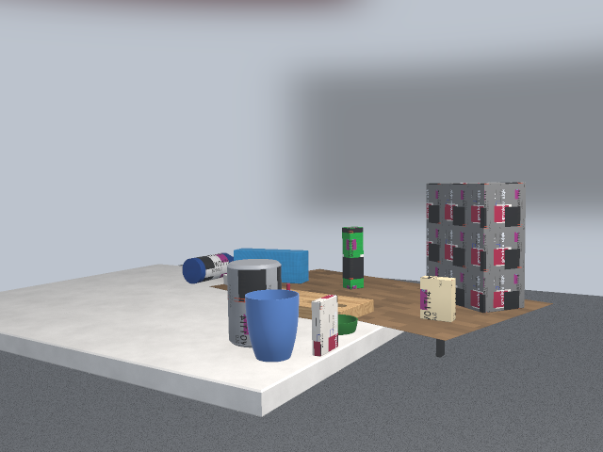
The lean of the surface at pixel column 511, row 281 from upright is 0°.
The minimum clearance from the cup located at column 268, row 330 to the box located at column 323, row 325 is 0.6 inches.
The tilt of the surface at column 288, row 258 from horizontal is 90°.
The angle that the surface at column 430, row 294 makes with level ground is 90°.
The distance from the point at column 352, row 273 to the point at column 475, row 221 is 11.8 inches.
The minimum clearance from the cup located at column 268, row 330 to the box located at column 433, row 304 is 10.0 inches.
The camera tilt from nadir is 86°.
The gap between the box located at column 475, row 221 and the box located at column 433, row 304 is 2.7 inches.
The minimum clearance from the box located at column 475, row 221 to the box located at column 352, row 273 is 5.6 inches.
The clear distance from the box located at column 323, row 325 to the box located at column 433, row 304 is 7.9 inches.
